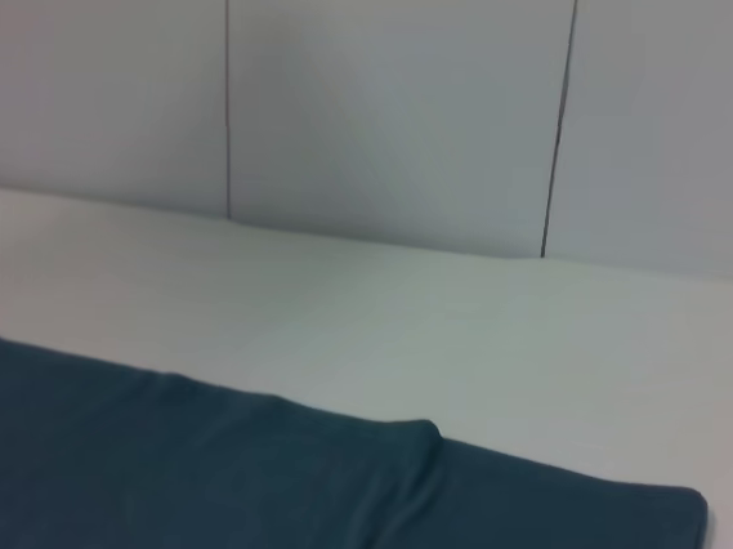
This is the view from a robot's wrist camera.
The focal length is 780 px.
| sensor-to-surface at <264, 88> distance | 89.4 cm |
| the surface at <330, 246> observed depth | 89.6 cm |
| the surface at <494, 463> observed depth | 46.4 cm |
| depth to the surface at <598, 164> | 81.8 cm |
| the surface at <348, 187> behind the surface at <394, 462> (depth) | 44.7 cm |
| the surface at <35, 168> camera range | 102.4 cm |
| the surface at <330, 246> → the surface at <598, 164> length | 30.8 cm |
